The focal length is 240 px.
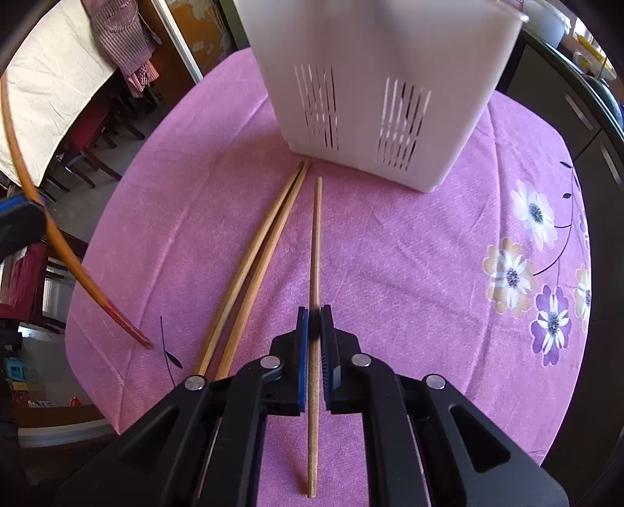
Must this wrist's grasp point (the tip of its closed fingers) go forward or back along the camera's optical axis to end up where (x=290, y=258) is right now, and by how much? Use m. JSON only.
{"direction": "forward", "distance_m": 0.042}

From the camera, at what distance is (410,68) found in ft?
0.259

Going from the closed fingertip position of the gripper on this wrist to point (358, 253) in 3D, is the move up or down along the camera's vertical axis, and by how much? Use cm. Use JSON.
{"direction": "up", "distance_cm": 3.9}

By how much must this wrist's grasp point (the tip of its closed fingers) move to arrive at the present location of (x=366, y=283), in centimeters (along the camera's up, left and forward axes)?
(1.9, -3.7, 3.0)

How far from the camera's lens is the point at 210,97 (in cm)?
25.4

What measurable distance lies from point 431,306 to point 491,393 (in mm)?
92

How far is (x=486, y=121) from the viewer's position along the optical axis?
0.623ft

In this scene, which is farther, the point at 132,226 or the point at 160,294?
the point at 132,226

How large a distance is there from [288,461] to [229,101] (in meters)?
0.371

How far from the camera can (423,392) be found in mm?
64

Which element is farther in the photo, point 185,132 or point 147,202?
point 185,132

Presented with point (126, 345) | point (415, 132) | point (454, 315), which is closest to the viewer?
point (415, 132)

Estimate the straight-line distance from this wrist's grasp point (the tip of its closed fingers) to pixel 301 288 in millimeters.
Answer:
39

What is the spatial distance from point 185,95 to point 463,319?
43.6 cm

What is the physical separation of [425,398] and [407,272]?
4.17 inches

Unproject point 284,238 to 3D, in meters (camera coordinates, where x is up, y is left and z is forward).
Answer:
(0.014, 0.019, 0.177)

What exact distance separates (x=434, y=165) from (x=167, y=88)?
1419mm

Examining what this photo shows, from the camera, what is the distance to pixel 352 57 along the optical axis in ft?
0.284

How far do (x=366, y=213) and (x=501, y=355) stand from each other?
157mm

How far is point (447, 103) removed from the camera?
8.7 centimetres

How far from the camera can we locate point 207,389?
2.58 inches

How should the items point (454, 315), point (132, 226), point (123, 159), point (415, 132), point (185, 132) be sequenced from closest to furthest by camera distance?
point (415, 132), point (454, 315), point (132, 226), point (185, 132), point (123, 159)

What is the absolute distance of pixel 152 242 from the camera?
0.194m

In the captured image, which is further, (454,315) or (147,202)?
(147,202)

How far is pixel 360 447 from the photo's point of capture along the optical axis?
4.93 inches

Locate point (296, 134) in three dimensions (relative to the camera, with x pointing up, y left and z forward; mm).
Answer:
(96, 11, 171)

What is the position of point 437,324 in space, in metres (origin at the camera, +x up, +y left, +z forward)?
(-0.046, -0.088, 0.144)
